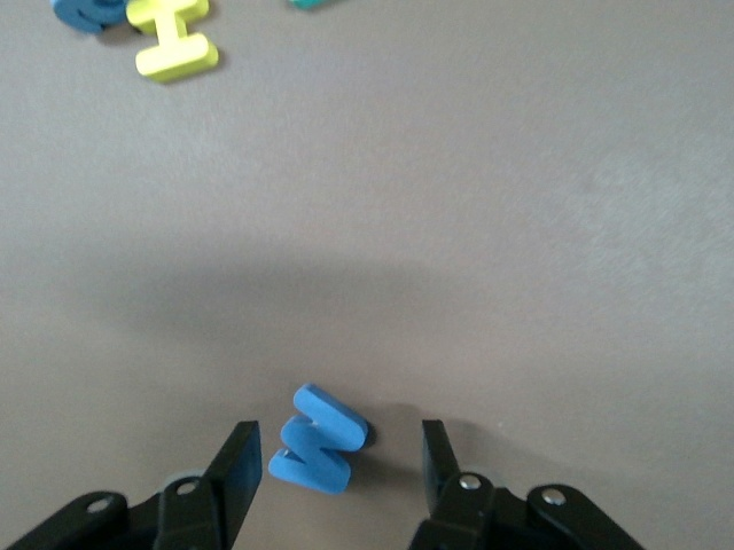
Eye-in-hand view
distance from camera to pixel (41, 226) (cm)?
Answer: 19.4 cm
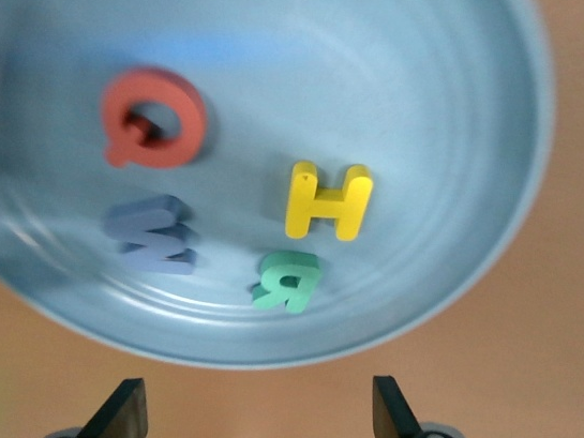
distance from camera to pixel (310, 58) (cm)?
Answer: 12.3 cm
